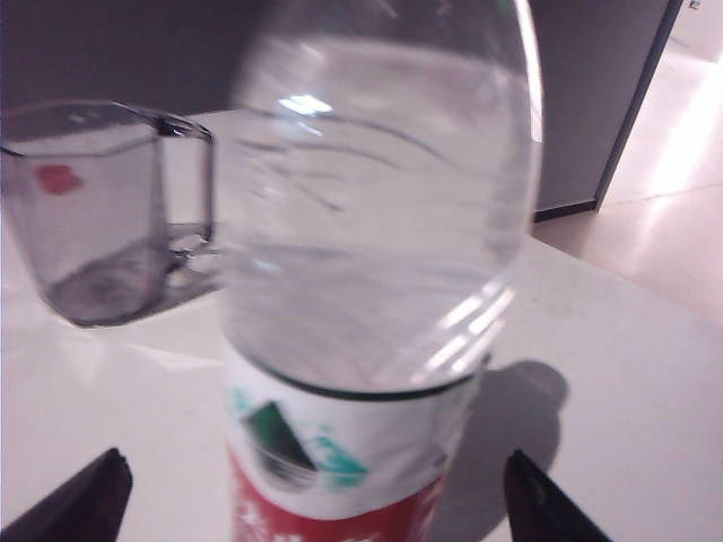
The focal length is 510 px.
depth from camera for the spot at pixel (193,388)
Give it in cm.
It's about 26.0 cm away.

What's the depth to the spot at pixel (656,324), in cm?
About 34.6 cm from the camera.

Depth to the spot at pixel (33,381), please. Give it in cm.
About 25.4 cm.

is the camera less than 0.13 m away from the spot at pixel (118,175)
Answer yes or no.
no

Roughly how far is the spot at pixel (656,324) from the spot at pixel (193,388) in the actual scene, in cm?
The distance is about 29.5 cm.

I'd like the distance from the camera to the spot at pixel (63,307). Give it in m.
The depth is 0.274 m.

